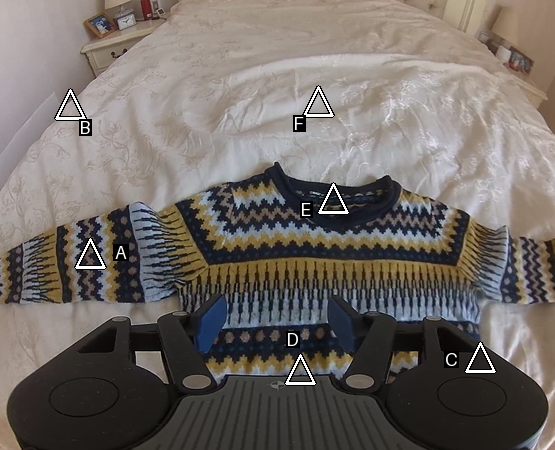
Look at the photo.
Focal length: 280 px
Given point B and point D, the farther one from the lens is point B.
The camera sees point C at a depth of 5.7cm.
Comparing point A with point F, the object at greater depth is point F.
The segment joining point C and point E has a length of 32.4cm.
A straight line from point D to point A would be 28.9cm long.
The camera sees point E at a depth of 37.2cm.
